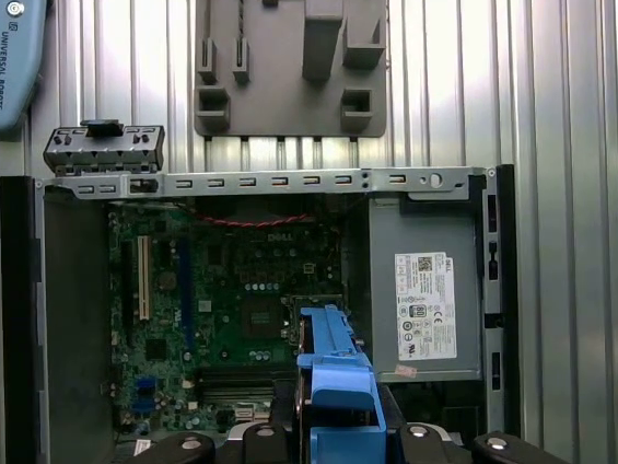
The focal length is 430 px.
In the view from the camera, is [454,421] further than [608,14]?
No

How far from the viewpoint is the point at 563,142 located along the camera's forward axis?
0.482 m

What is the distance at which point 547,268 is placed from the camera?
1.570 ft

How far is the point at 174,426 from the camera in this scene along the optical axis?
44.7cm

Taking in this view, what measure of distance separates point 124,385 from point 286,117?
1.086ft

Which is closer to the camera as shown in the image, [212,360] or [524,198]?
[212,360]

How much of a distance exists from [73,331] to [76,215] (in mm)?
97

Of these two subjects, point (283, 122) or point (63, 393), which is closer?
point (63, 393)

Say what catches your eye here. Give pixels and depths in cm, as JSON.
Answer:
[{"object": "large grey power-supply box", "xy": [427, 294], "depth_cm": 31.4}]

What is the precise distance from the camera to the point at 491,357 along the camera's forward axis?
30.5cm

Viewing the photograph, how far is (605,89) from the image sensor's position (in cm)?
48.4

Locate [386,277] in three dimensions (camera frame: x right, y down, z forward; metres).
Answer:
(0.056, 0.033, 0.315)

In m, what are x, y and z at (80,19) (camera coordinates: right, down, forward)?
(-0.253, -0.236, 0.475)

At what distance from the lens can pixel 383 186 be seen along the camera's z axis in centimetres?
30.1

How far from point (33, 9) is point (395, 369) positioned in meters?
0.492

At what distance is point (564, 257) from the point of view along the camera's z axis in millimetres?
479

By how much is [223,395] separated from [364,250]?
0.757ft

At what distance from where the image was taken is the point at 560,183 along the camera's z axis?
48.1cm
